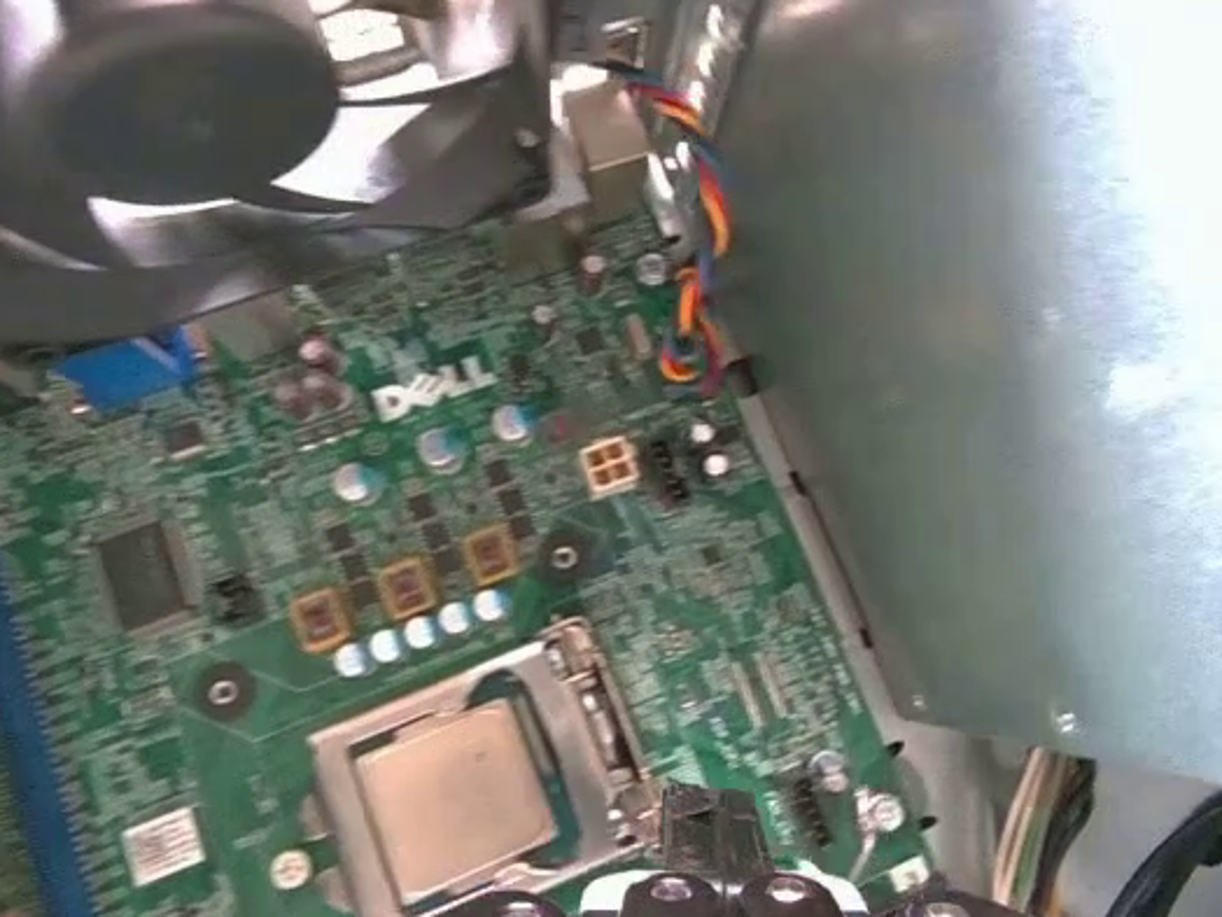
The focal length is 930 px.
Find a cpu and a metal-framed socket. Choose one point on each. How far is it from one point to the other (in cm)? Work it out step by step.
Cpu: at (458, 796), depth ≈ 18.4 cm
Metal-framed socket: at (581, 696), depth ≈ 19.1 cm
Difference across the image ≈ 3.0 cm
Depth difference = 19.1 - 18.4 = 0.7 cm
Straight-line distance = √(difference across the image² + depth difference²) = √(3.0² + 0.7²) = 3.1 cm
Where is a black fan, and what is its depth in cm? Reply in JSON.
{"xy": [152, 85], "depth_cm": 10.4}
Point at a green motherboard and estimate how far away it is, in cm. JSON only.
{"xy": [455, 507], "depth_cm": 20.3}
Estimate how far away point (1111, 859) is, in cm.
21.2
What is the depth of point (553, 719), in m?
0.188
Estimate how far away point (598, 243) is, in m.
0.218
